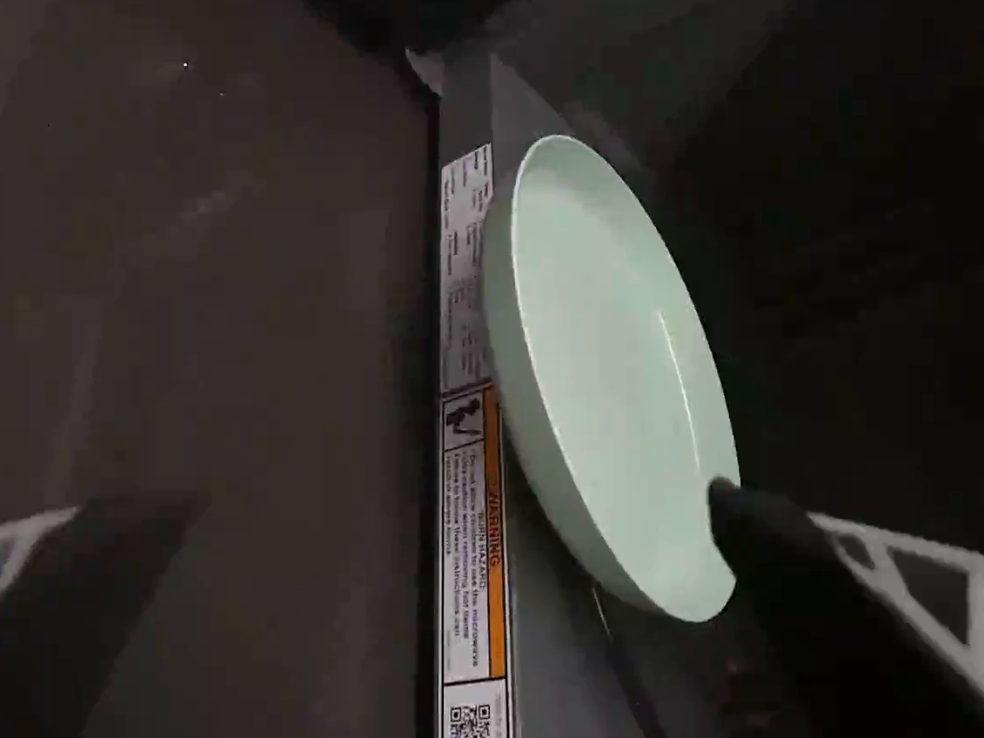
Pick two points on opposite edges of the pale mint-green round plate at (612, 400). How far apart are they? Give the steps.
Actual size ≈ 17.5 cm
Opposite edges: (537, 141), (673, 616)
Size in the image = √((673 − 537)² + (616 − 141)²) = 494 px
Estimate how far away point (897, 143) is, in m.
0.47
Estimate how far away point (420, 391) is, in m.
0.34
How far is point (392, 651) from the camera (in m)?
0.27
